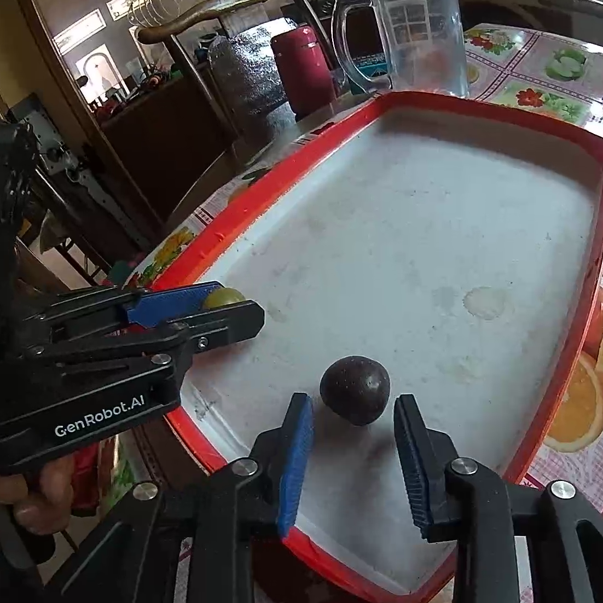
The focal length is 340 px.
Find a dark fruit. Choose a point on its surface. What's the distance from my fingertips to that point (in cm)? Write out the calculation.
Where the fingertips would meet: at (353, 408), depth ~ 12.9 cm
Dark fruit: at (355, 389), depth ~ 11.8 cm
Ahead = object depth - fingertip depth = 11.8 - 12.9 = -1.1 cm
Right of the fingertips ~ 0.1 cm
Down from the fingertips ~ -1.0 cm
Straight-line distance = sqrt(ahead**2 + right**2 + down**2) = sqrt((-1.1)**2 + 0.1**2 + (-1.0)**2) = 1.5 cm
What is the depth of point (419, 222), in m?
0.194
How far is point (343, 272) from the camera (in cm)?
18.5
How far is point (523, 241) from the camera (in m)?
0.169
